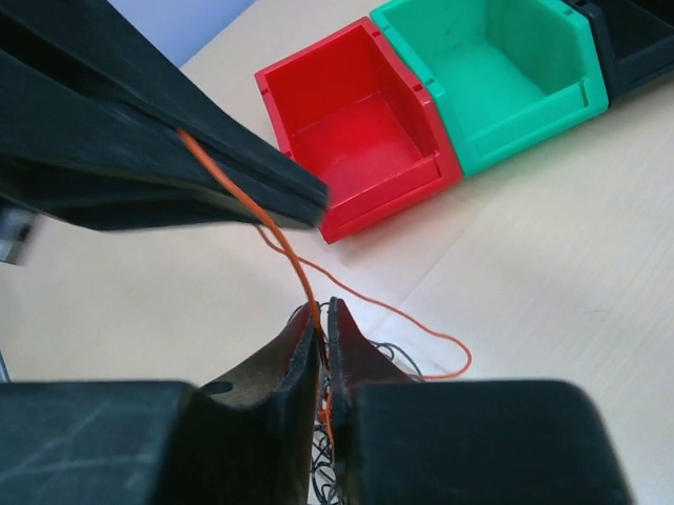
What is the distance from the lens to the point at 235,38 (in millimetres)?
598

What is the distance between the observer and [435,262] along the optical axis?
1.075ft

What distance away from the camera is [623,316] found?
26.6cm

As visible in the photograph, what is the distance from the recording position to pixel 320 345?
0.104 meters

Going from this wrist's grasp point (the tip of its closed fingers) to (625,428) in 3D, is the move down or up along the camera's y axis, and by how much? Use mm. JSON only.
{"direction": "down", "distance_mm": 81}

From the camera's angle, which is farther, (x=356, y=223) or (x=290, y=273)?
(x=290, y=273)

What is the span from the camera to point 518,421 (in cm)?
3.2

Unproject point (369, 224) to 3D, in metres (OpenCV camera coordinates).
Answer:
(0.024, -0.025, 0.336)

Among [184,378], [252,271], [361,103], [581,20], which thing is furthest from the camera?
[361,103]

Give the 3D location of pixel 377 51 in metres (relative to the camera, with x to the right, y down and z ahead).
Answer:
(0.033, -0.178, 0.360)

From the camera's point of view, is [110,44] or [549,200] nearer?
[110,44]

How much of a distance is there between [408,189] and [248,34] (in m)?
0.418

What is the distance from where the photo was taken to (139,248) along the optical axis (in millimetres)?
447

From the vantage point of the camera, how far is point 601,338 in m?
0.264

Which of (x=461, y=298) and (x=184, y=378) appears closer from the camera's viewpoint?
(x=461, y=298)

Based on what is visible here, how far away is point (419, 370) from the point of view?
0.955 ft

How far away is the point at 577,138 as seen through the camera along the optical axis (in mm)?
339

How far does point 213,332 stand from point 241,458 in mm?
339

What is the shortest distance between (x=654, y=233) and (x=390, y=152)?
219 millimetres

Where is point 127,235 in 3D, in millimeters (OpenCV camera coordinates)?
(-237, -23, 464)

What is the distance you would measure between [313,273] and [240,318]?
2.93 inches

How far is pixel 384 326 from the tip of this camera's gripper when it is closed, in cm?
17.4

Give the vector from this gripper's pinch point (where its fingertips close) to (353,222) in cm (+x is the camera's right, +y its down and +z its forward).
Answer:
(1.6, -4.5, 18.2)

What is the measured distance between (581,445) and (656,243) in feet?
1.047

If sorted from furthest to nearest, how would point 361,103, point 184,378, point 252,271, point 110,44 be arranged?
point 361,103
point 252,271
point 184,378
point 110,44

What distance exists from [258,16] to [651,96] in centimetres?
51.2

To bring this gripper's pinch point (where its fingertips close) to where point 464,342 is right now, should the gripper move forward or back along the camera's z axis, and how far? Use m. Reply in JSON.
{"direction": "forward", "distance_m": 0.141}
